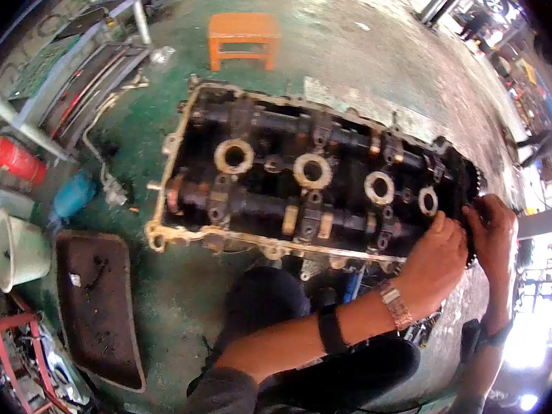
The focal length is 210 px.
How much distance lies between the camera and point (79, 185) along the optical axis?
1.900ft

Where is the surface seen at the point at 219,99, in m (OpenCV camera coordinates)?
(-0.068, -0.131, 0.229)

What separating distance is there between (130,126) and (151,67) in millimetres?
326

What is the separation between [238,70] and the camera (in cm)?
82.5

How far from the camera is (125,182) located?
2.176 ft

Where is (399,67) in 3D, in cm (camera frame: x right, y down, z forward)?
(86.6, -98.0, 105.9)

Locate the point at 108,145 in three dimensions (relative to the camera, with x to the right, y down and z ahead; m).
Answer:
(-0.688, -0.258, 0.644)

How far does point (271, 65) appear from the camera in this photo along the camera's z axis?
0.940m

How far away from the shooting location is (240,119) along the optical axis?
212 millimetres

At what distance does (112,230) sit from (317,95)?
1.035 metres

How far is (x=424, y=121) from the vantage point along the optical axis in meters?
0.962

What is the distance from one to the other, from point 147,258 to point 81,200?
0.378 meters

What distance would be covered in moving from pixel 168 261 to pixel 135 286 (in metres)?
0.195

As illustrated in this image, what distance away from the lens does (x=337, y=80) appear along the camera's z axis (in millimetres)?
922

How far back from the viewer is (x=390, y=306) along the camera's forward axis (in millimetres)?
178

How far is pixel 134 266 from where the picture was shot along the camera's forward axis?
2.076 ft
